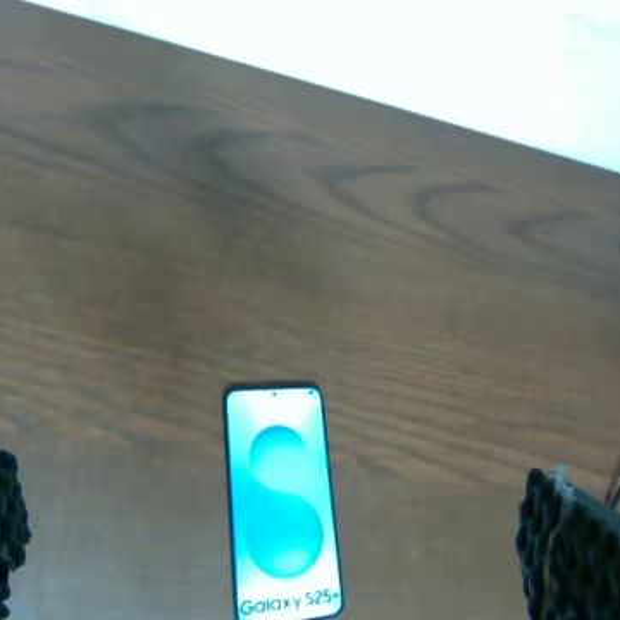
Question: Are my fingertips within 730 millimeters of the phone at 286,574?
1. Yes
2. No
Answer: 1

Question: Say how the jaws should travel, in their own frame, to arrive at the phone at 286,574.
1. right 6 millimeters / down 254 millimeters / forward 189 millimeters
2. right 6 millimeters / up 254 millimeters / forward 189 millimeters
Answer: 1

